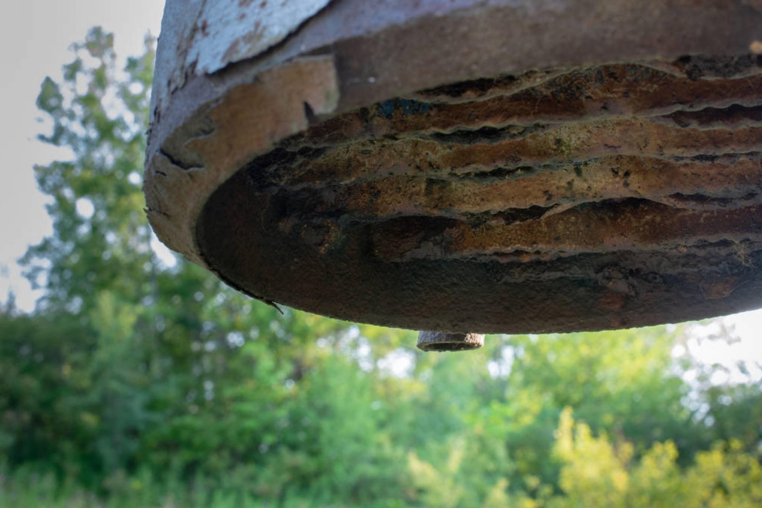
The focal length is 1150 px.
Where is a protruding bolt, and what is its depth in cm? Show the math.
Position in the image: (449, 341)
Edge pixels: (418, 341), (483, 341)
Apparent size = 483 - 418 = 65 px
True size ~ 2.8 cm
Depth = focal length * true size / apparent size = 1150 * 2.8 / 65 = 49.5 cm
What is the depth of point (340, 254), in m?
0.45
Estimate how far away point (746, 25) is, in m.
0.31
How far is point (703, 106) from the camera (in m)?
0.36
